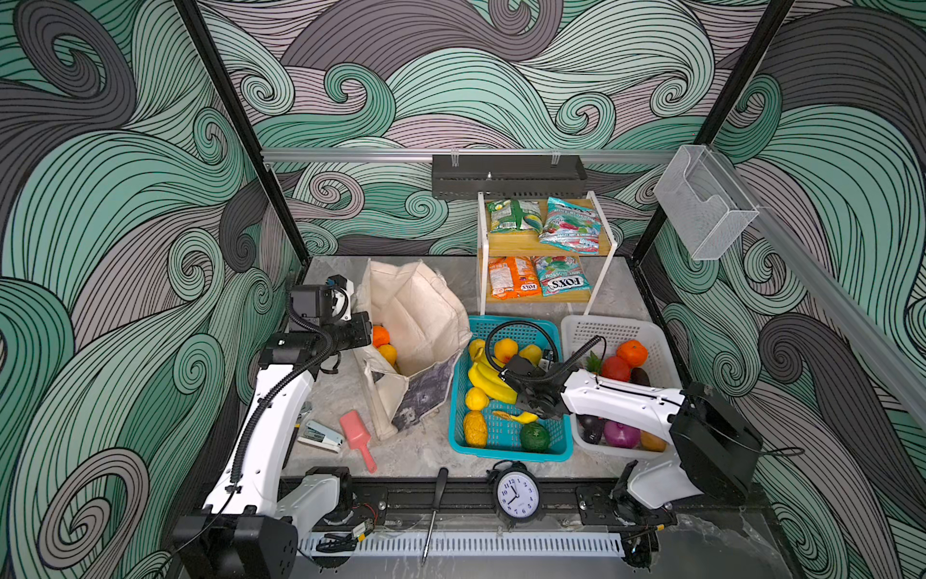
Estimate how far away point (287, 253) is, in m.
1.174
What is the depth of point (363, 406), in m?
0.895
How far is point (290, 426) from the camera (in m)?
0.467
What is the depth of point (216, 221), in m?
0.827
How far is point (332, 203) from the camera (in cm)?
111.5
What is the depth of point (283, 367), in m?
0.488
